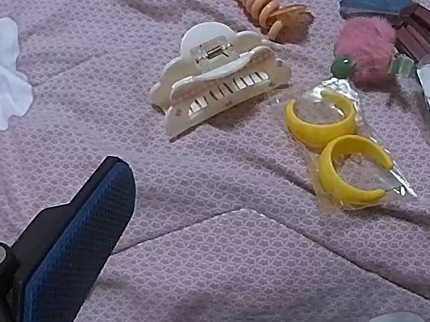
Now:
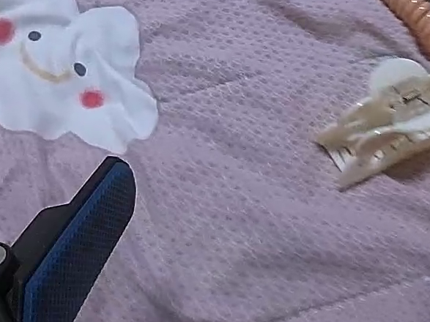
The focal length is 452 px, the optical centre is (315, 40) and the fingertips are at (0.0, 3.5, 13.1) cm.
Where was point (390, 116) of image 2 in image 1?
[197, 70]
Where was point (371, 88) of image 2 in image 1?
[182, 49]
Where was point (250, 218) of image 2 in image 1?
[93, 166]
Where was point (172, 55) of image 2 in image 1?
[41, 48]
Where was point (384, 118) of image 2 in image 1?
[191, 72]
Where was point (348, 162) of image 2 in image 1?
[168, 113]
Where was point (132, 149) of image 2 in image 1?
[10, 123]
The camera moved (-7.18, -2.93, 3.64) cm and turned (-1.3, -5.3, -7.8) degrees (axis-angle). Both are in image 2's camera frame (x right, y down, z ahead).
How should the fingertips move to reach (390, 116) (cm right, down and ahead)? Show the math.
Same point in image 1: (197, 70)
Lens distortion: small
Corrected for the turn = (197, 70) rotated by (1.3, 5.3, 7.8) degrees = (238, 46)
Parallax in x = 238 − 390 = -152 px
Pixels from centre = 238 − 315 = -77 px
Depth = (focal length × move right − pixels from centre × move ahead) ÷ parallax = (452 × (-7.18) − (-77) × 3.64) ÷ (-152) = (-3245.36 − (-280.28)) ÷ (-152) = -2965.08 ÷ (-152) = 19.5 cm
Right of the camera = (x − centre x) × depth ÷ focal length = (390 − 315) × 19.5 ÷ 452 = 3.2 cm
Down from the camera = (y − centre y) × depth ÷ focal length = (116 − 40) × 19.5 ÷ 452 = 3.3 cm
From the fingertips = (right, down, depth) − fingertips = (3.2, 3.3, 19.5) − (0.0, 3.5, 13.1) = (3.2, -0.2, 6.4) cm
Between the fingers? no
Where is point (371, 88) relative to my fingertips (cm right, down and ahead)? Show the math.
Same point in image 1: (182, 49)
Lens distortion: small
Corrected for the turn = (182, 49) rotated by (1.3, 5.3, 7.8) degrees = (227, 24)
Parallax in x = 227 − 371 = -144 px
Pixels from centre = 227 − 315 = -88 px
Depth = (focal length × move right − pixels from centre × move ahead) ÷ parallax = (452 × (-7.18) − (-88) × 3.64) ÷ (-144) = (-3245.36 − (-320.32)) ÷ (-144) = -2925.04 ÷ (-144) = 20.3 cm
Right of the camera = (x − centre x) × depth ÷ focal length = (371 − 315) × 20.3 ÷ 452 = 2.5 cm
Down from the camera = (y − centre y) × depth ÷ focal length = (88 − 40) × 20.3 ÷ 452 = 2.2 cm
From the fingertips = (right, down, depth) − fingertips = (2.5, 2.2, 20.3) − (0.0, 3.5, 13.1) = (2.5, -1.3, 7.2) cm
Between the fingers? no
